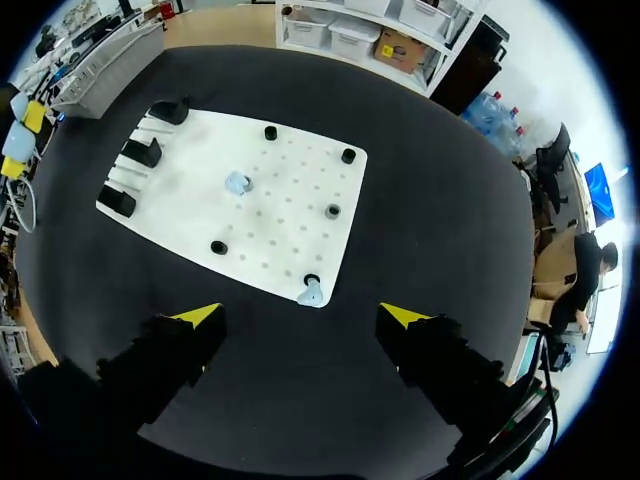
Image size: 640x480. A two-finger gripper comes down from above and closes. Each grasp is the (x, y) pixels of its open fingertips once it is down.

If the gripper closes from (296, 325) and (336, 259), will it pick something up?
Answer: Yes

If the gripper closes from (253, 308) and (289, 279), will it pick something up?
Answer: No

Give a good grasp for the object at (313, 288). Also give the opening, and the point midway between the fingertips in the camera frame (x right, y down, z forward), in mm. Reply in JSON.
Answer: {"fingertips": [[288, 280], [332, 295]], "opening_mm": 37, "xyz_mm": [2, 43, 162]}

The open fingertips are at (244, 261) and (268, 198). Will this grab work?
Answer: No

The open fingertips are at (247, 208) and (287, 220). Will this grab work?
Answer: No

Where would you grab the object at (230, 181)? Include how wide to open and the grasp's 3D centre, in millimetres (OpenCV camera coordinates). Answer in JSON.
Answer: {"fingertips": [[223, 186], [261, 194]], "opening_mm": 35, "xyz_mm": [-56, -37, 174]}

